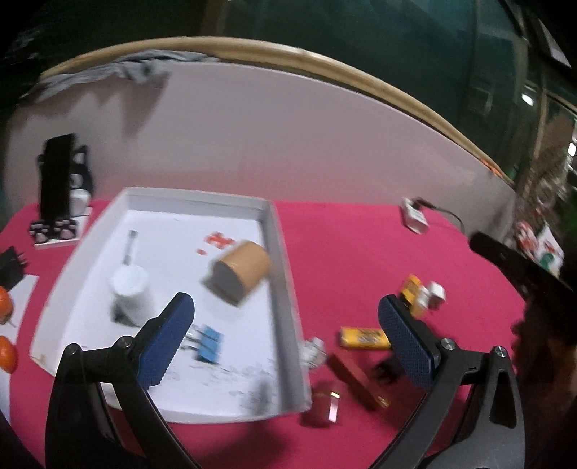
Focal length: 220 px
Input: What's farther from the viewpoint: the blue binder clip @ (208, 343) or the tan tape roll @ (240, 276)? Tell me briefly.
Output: That's the tan tape roll.
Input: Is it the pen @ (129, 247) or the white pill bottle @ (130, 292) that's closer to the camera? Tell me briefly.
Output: It's the white pill bottle.
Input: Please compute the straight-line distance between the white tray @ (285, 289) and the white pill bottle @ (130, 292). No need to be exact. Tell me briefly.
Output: Close to 6 inches.
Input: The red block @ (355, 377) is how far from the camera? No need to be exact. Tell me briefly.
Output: 7 inches, roughly.
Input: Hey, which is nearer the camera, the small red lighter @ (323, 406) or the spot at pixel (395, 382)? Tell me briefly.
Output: The small red lighter @ (323, 406) is closer to the camera.
